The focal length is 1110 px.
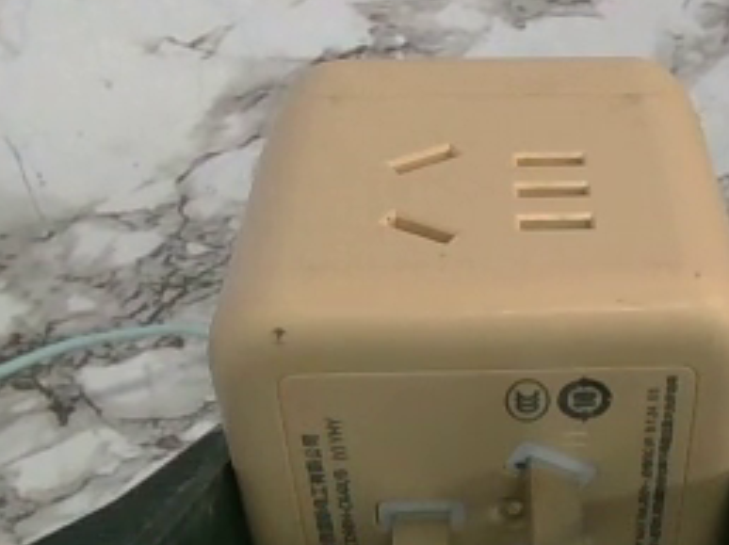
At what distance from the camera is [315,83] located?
14.4 centimetres

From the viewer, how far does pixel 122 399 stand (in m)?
0.357

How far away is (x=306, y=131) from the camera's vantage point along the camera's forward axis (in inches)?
5.28

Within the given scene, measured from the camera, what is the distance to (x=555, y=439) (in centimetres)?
11.3

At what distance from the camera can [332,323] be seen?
109mm

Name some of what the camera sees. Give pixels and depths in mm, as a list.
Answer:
- tan plug [484, 261]: 112 mm

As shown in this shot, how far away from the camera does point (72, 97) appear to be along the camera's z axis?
392 mm

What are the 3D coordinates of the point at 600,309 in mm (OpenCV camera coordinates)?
(23, 4, 106)

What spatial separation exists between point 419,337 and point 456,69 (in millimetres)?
47

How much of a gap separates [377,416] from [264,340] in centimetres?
1.4

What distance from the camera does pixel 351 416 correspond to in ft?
0.372

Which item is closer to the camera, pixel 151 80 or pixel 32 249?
pixel 32 249

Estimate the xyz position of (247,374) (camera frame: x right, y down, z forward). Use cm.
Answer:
(-1.1, 1.0, 11.2)

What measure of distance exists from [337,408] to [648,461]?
0.033m

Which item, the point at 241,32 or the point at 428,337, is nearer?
the point at 428,337

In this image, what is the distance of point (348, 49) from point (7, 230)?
0.145 metres

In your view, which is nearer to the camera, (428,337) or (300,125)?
(428,337)

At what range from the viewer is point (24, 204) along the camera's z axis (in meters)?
0.372
